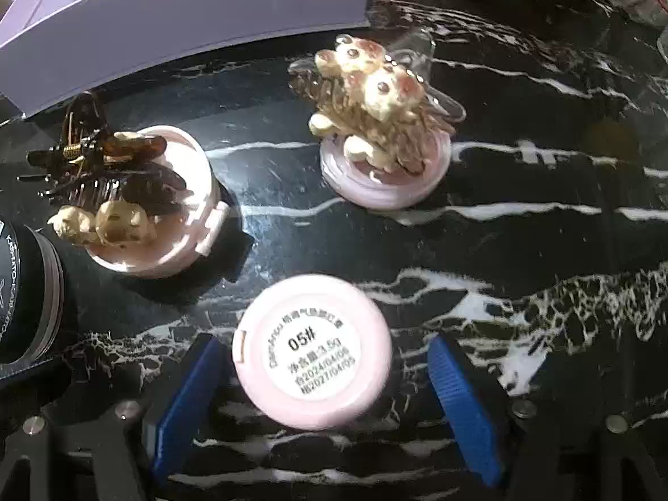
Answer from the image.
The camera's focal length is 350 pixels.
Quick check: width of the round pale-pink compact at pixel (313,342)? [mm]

48 mm

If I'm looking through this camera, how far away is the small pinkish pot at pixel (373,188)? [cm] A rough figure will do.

13 cm

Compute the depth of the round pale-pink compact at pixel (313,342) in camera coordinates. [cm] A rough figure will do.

10 cm

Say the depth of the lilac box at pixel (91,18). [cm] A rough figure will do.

11 cm

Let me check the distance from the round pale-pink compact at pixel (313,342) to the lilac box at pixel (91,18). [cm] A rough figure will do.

18 cm

